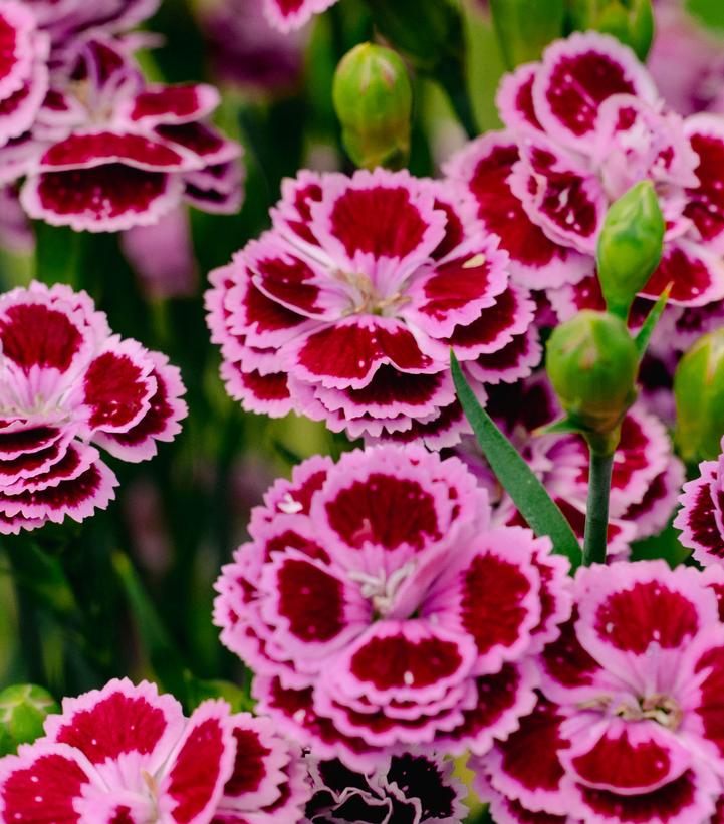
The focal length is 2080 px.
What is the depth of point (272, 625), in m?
0.236
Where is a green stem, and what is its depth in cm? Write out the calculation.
Pixel: (597, 507)
Edges: (593, 563), (600, 452)
Size in the image = sqrt((600 - 593)^2 + (563 - 452)^2) = 111 px
True size: about 1.3 cm
Depth = focal length * true size / size in the image = 2080 * 1.3 / 111 = 24.4 cm
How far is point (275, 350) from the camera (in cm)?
27.4
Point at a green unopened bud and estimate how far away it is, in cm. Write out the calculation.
Pixel: (630, 246)
Edges: (615, 313), (645, 181)
Size in the image = sqrt((645 - 615)^2 + (313 - 181)^2) = 135 px
True size: about 1.6 cm
Depth = focal length * true size / size in the image = 2080 * 1.6 / 135 = 24.7 cm
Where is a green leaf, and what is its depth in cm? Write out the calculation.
Pixel: (517, 474)
Edges: (451, 353), (577, 566)
Size in the image = sqrt((577 - 451)^2 + (566 - 353)^2) = 247 px
True size: about 3.0 cm
Depth = focal length * true size / size in the image = 2080 * 3.0 / 247 = 25.3 cm
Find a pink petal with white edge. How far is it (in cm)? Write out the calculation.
Pixel: (100, 198)
Edges: (20, 200), (181, 194)
Size in the image = sqrt((181 - 20)^2 + (200 - 194)^2) = 161 px
True size: about 2.4 cm
Depth = focal length * true size / size in the image = 2080 * 2.4 / 161 = 31.0 cm
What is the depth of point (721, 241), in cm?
28.9
